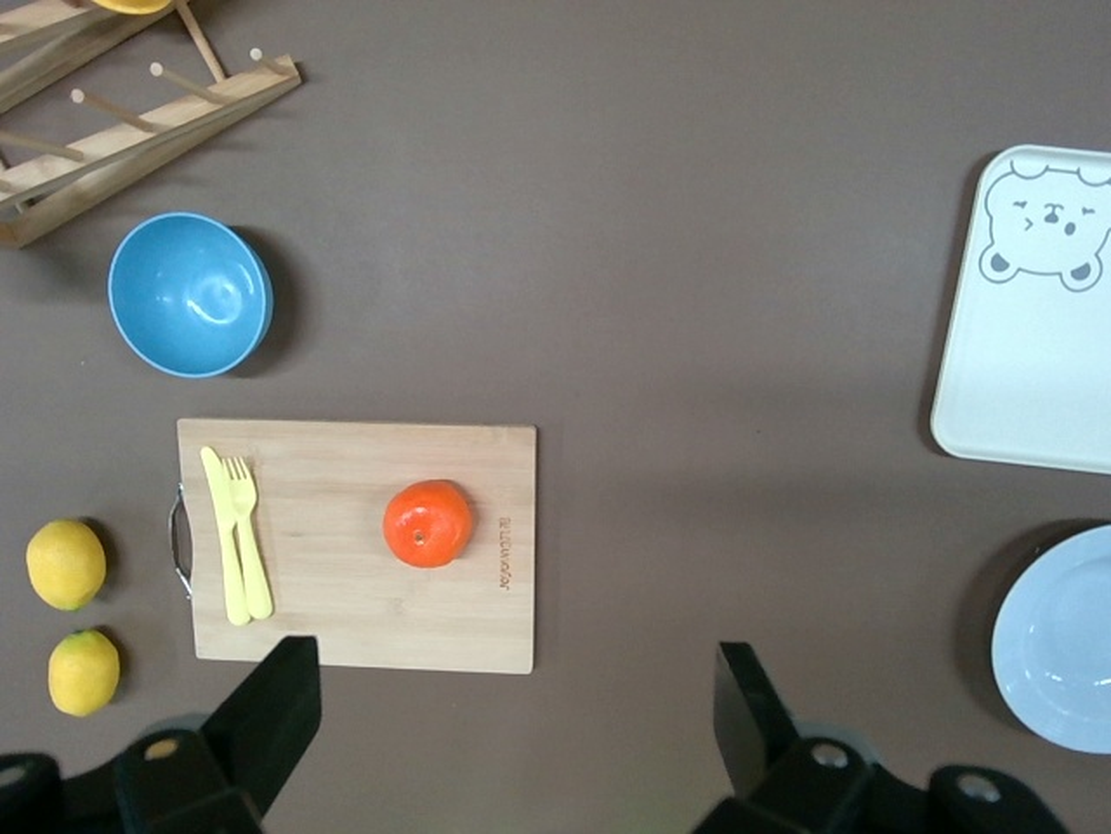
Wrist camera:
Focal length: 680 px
### In standard image coordinates, is the x value of the plate located at (1051,642) less than half the image width?
A. yes B. no
B

### Would a computed width ratio of the wooden cutting board located at (325,476) over the orange located at (426,522) below one be a mistake?
A. yes B. no
A

### Could a hand that only just wraps around the orange located at (426,522) manage to wrap around the wooden cutting board located at (325,476)?
A. no B. yes
A

